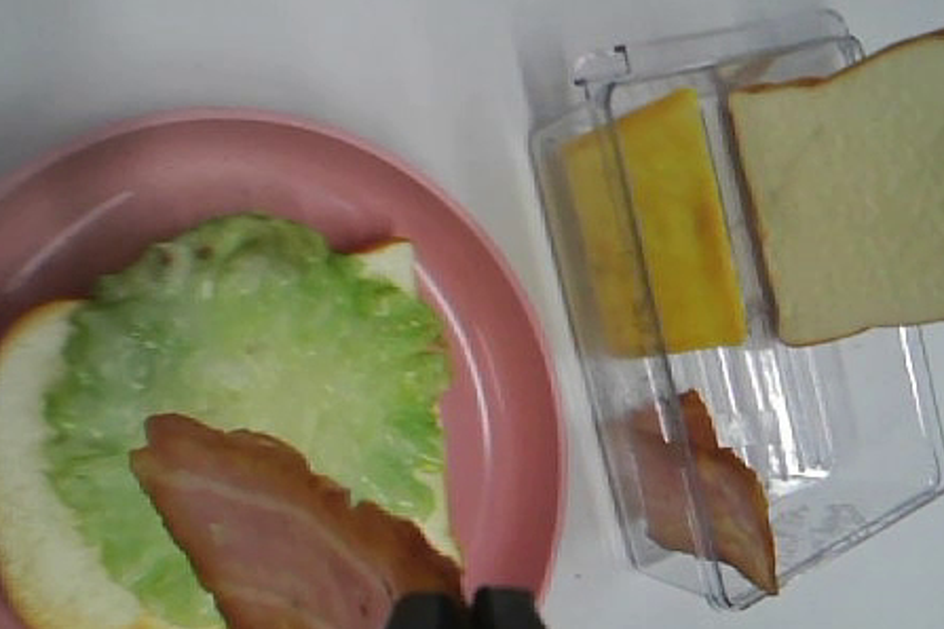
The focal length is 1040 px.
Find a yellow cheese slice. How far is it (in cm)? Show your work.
Location: (664, 148)
Endpoints: (627, 114), (679, 349)
Size in the image = sqrt((679 - 627)^2 + (349 - 114)^2) = 241 px
Physical size: about 7.7 cm
Distance from the camera = focal length * physical size / size in the image = 1040 * 7.7 / 241 = 33.2 cm
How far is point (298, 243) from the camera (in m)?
0.304
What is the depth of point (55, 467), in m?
0.267
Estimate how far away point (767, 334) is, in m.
0.442
